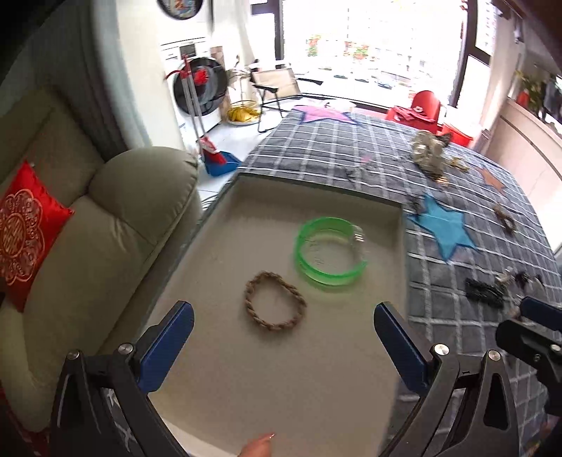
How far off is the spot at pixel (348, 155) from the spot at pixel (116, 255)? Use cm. Looks like 50.2 cm.
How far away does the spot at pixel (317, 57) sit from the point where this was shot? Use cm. Roughly 151.1 cm.
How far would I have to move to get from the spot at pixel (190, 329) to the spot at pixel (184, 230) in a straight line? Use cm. The distance is about 45.0 cm.
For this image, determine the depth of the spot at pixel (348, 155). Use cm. Somewhere near 35.5 cm.
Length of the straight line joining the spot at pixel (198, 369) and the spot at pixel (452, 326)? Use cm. About 25.7 cm.
